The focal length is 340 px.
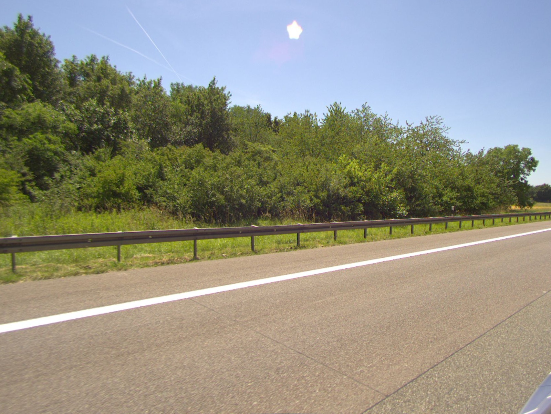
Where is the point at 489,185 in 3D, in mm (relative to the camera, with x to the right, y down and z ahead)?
(24801, -2348, 38671)

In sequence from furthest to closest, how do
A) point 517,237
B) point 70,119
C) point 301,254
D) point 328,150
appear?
point 328,150 → point 70,119 → point 517,237 → point 301,254

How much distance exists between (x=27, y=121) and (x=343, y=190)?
57.3 ft

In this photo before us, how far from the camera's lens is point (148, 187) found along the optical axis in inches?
690

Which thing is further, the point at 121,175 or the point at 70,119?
the point at 70,119

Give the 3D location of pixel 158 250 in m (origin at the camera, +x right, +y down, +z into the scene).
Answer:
(-3.59, 1.29, 10.72)

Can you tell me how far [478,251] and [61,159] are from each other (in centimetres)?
2058

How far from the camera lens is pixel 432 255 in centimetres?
959

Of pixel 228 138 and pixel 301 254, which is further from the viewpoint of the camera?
pixel 228 138

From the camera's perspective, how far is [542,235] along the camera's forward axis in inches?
612

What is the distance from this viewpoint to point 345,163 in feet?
83.2

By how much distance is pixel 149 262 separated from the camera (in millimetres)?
8644

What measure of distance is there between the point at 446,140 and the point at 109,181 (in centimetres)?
3568

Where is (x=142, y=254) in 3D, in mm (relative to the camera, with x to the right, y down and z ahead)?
(-3891, 1344, 10206)

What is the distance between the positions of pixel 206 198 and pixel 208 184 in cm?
63

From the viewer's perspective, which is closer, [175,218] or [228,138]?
[175,218]

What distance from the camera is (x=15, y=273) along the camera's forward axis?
22.3ft

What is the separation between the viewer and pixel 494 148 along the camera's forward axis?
5167 cm

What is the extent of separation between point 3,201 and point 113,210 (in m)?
3.71

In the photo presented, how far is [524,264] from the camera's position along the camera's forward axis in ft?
26.7

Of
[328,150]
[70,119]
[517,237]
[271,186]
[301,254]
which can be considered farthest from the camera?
[328,150]

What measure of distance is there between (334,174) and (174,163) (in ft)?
34.3

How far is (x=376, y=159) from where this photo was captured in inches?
1049
